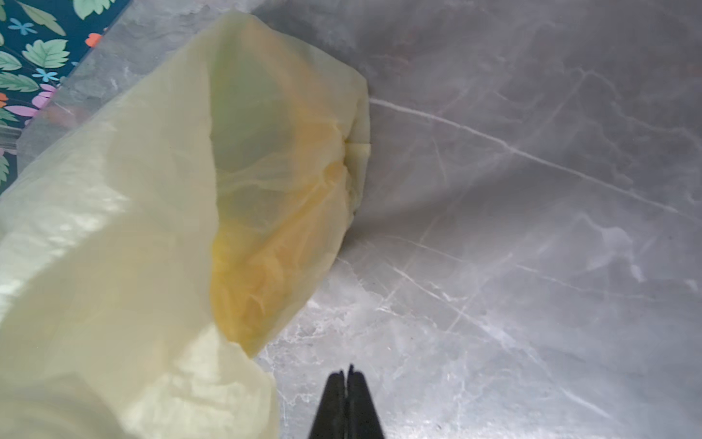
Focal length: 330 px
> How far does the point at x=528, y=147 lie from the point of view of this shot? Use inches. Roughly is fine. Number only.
7
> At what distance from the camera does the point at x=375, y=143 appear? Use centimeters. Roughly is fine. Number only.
23
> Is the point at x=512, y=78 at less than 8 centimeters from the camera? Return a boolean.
False
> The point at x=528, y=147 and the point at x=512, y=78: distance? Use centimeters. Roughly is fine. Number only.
4
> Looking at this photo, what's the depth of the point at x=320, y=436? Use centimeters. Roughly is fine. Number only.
7
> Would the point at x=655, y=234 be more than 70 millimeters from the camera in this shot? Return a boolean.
True
